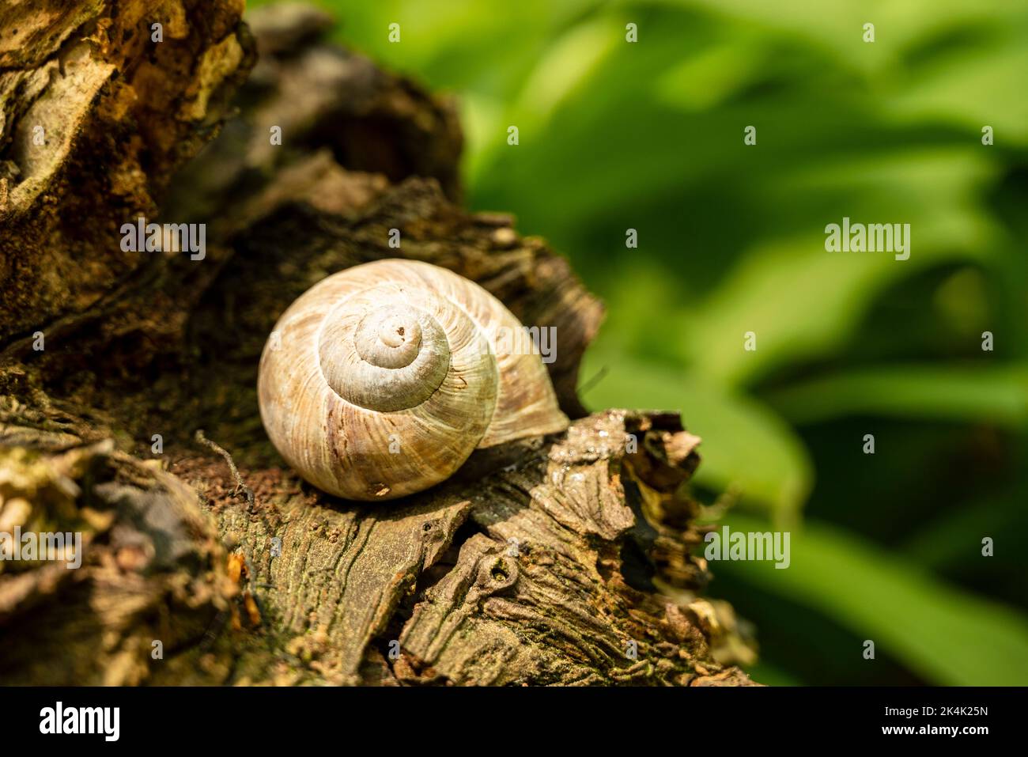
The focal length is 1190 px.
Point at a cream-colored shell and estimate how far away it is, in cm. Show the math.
Position in the image: (399, 380)
Opposite edges: (257, 393), (544, 369)
Size in pixels = √((544 − 257)² + (393 − 369)²) = 288 px
Physical size ≈ 3.9 cm
Distance from the camera = focal length × physical size / size in pixels = 1190 × 3.9 / 288 = 16.1 cm
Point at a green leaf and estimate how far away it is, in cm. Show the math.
Position in the image: (720, 429)
Opposite edges: (589, 351), (809, 490)
Size in pixels = √((809 − 589)² + (490 − 351)²) = 260 px
Physical size ≈ 4.7 cm
Distance from the camera = focal length × physical size / size in pixels = 1190 × 4.7 / 260 = 21.5 cm
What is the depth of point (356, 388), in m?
0.157
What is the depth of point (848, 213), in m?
0.289
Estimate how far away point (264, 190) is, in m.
0.214
